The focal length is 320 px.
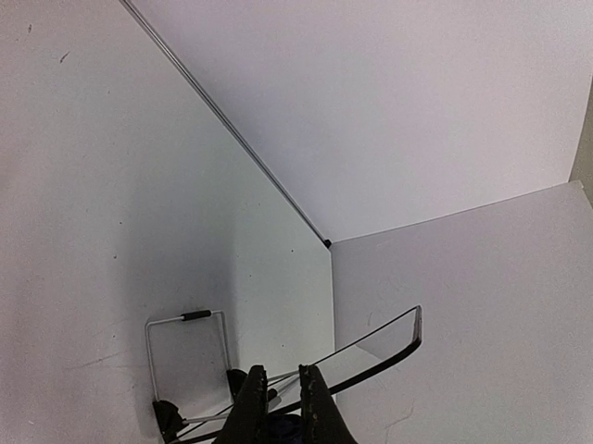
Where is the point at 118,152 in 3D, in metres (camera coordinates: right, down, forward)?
(-0.221, -0.083, 0.363)

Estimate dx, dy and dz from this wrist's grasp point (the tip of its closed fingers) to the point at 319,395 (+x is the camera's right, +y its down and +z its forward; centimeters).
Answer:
(0.8, -0.5, -2.0)

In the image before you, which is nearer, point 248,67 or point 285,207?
point 248,67

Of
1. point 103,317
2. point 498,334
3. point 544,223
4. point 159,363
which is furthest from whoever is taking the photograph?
point 544,223

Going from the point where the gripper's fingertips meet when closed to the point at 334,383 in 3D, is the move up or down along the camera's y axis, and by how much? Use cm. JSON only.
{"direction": "down", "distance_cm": 7.7}

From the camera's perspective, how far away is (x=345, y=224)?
106.4 cm

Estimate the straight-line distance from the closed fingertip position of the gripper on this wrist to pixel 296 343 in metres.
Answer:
0.635

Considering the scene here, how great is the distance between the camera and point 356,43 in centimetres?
53.8

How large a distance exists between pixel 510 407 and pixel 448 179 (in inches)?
27.47

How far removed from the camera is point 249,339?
529 millimetres

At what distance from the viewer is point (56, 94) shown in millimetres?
283

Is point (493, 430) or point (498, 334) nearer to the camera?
point (493, 430)

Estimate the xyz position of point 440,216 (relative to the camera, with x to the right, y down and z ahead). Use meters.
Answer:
(0.530, 0.002, 1.015)

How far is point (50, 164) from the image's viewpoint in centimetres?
26.7

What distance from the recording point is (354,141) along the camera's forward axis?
0.754 metres

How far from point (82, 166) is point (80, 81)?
0.389 ft

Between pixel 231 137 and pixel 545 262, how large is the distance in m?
0.984

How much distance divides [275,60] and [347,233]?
68.9 cm

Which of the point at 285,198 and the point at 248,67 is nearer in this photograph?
the point at 248,67

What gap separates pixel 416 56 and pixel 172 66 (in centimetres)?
47.6

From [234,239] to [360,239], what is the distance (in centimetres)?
65.7

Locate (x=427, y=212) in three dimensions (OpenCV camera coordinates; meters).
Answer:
(0.469, -0.014, 0.995)

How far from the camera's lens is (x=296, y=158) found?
2.648 ft

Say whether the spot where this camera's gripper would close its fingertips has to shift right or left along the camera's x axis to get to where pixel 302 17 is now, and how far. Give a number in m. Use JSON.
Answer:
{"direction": "right", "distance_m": 0.025}

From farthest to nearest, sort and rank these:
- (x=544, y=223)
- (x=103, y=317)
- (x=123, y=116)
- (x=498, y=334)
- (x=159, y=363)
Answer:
(x=544, y=223), (x=498, y=334), (x=123, y=116), (x=159, y=363), (x=103, y=317)

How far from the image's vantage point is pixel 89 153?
319 millimetres

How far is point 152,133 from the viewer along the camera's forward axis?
431 millimetres
